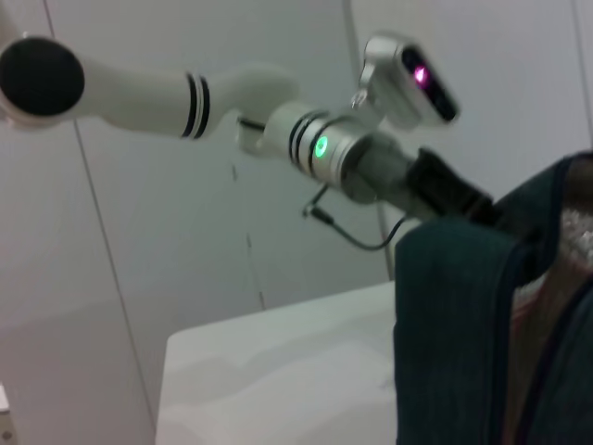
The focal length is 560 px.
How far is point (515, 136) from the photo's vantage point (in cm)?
86.7

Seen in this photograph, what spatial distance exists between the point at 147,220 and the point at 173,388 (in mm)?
971

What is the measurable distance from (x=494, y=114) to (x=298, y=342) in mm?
496

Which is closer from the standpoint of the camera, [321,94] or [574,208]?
[574,208]

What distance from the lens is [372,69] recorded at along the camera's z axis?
18.54 inches

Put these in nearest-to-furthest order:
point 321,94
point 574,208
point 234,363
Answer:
point 574,208, point 234,363, point 321,94

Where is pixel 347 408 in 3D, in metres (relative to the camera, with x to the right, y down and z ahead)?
(0.043, 0.176, 0.538)

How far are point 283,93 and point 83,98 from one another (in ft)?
0.610

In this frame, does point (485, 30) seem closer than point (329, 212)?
Yes

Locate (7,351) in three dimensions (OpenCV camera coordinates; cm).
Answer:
(-79.7, 34.4, 153.1)

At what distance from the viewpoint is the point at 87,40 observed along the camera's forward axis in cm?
147.8

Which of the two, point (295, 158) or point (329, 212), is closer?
point (295, 158)

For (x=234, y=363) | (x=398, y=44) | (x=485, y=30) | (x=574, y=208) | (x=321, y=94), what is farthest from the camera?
(x=321, y=94)

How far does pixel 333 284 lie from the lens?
5.325 ft

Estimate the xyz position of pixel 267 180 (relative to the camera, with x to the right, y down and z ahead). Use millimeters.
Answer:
(-99, -123, 1563)

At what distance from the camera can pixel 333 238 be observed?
160.4 cm

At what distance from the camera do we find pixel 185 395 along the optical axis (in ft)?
2.001

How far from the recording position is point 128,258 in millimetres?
1545

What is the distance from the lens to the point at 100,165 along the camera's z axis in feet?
4.960

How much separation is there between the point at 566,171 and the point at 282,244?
1305 mm

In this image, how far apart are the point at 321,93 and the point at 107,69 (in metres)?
1.115

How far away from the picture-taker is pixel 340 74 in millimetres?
1544

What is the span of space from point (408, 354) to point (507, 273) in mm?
66
